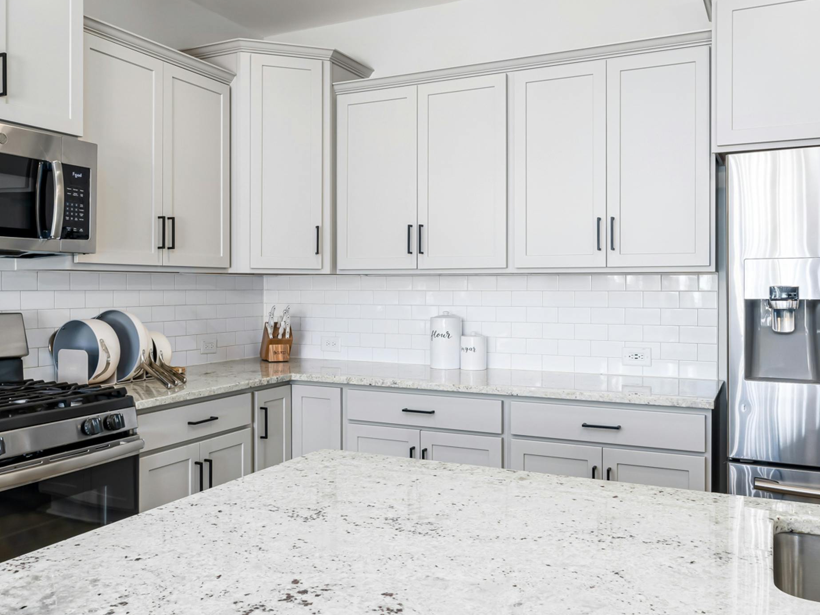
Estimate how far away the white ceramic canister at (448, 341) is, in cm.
380.1
